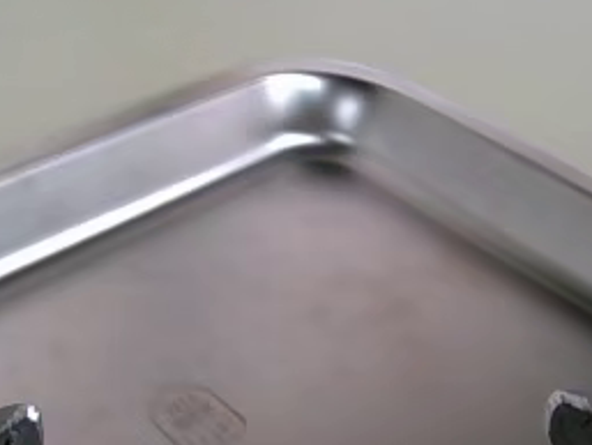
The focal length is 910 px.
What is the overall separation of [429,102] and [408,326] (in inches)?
3.46

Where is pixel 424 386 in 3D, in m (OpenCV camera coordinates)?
(0.035, 0.045, 0.247)

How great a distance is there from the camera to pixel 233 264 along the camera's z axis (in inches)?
11.01

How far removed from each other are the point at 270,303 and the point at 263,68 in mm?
92

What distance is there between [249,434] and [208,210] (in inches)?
3.78

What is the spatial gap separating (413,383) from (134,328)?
3.07 inches

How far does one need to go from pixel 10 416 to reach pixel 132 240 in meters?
0.185

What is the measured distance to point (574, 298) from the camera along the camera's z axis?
286mm

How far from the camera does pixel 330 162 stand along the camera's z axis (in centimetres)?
33.1

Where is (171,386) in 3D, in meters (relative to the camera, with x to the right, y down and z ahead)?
(-0.033, 0.043, 0.233)

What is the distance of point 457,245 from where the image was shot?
30.3 centimetres

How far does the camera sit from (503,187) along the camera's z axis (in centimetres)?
30.3

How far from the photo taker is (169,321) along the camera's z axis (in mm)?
253

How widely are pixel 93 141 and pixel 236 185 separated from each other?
58 millimetres

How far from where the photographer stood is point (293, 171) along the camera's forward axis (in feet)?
1.060

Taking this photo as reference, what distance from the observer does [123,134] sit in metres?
0.277

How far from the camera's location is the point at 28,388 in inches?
8.78

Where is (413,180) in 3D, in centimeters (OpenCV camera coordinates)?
(4.0, -1.4, 32.1)
